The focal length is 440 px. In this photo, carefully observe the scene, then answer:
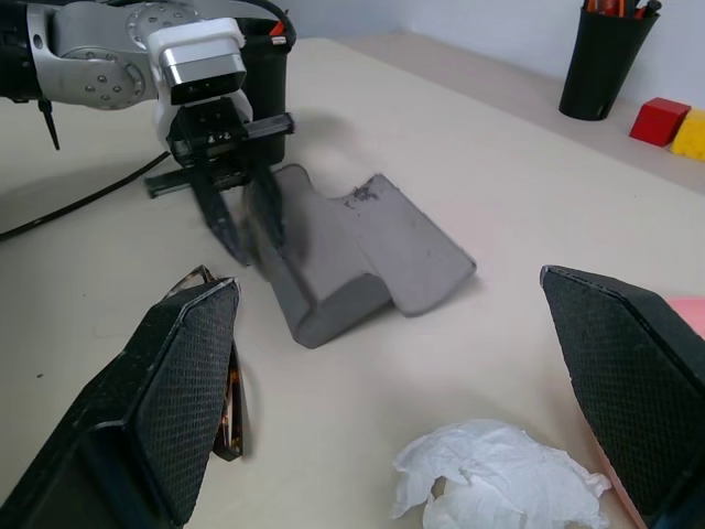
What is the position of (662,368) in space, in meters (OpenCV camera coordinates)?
(0.047, 0.015, 0.063)

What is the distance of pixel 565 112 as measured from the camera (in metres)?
0.560

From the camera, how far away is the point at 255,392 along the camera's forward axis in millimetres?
231

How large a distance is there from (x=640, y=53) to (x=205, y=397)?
668 millimetres

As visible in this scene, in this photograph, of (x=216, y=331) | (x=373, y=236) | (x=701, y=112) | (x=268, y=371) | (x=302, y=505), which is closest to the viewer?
(x=216, y=331)

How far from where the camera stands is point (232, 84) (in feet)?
0.826

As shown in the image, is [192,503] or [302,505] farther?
[302,505]

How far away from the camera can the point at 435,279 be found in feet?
0.963

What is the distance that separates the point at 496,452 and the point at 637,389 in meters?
0.118

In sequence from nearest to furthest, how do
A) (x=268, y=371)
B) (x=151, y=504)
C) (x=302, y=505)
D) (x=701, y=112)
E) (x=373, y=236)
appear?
(x=151, y=504) < (x=302, y=505) < (x=268, y=371) < (x=373, y=236) < (x=701, y=112)

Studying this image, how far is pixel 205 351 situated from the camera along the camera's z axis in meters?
0.080

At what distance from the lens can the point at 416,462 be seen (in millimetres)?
184

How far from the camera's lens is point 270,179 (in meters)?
0.288

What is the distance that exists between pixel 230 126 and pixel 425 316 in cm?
16.9

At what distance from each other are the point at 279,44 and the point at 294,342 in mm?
237

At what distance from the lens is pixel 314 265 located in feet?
0.889

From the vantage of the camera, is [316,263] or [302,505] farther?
[316,263]

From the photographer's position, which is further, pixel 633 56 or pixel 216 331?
pixel 633 56

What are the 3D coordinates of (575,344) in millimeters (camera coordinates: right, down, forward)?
(47, 16, 88)

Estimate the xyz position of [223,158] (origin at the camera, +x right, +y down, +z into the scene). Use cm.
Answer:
(-8.0, -7.0, 28.4)

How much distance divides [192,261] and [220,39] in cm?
15.0

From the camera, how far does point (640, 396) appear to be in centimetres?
6.8

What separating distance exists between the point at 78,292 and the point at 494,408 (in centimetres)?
26.9
